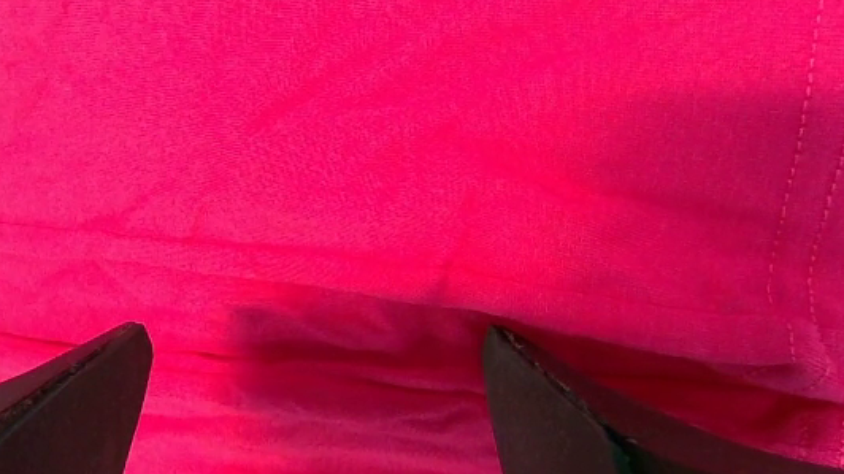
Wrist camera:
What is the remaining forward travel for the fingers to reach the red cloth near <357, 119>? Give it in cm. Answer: Roughly 3.9 cm ahead of the tips.
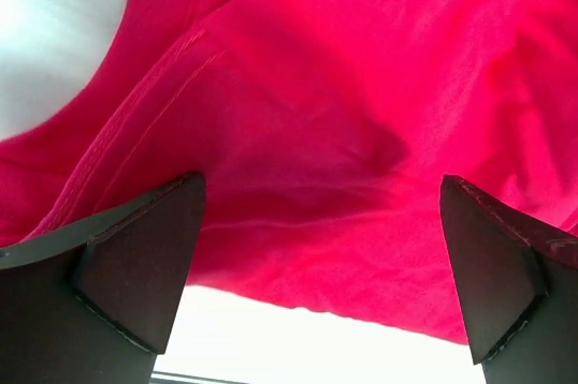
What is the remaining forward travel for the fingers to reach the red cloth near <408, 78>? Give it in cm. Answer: Roughly 3.3 cm ahead of the tips.
